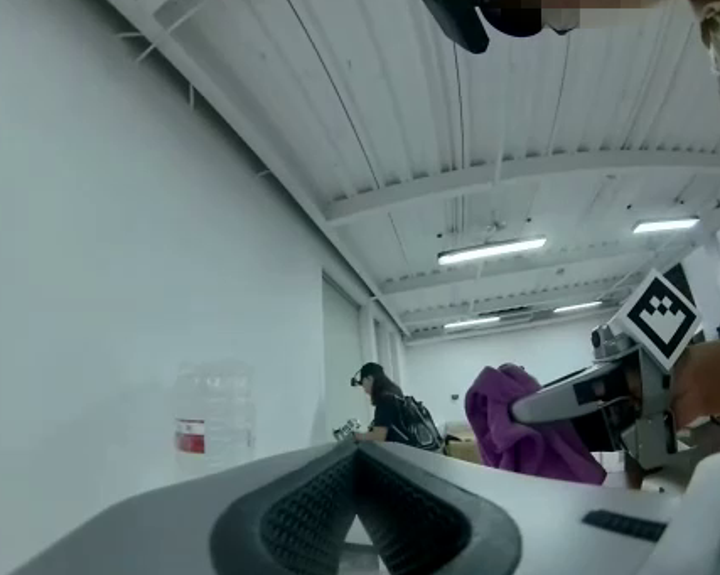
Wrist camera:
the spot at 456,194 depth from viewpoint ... 2.17 m
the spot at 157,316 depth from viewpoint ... 0.88 m
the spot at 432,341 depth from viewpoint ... 5.34 m
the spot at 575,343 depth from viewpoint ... 4.53 m
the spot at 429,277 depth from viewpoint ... 4.07 m
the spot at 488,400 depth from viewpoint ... 0.23 m
